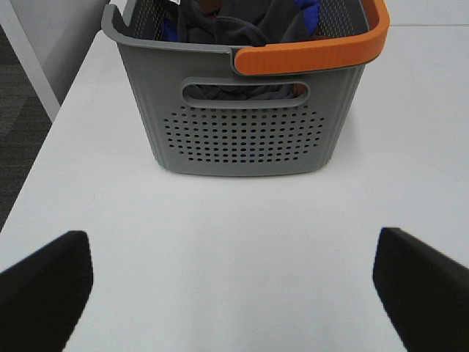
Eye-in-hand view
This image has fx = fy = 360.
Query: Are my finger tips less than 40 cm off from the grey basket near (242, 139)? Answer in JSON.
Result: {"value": true}
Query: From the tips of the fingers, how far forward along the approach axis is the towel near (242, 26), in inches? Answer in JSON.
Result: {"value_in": 15.5}
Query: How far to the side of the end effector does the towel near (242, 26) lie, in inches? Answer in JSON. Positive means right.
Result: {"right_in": 0.7}
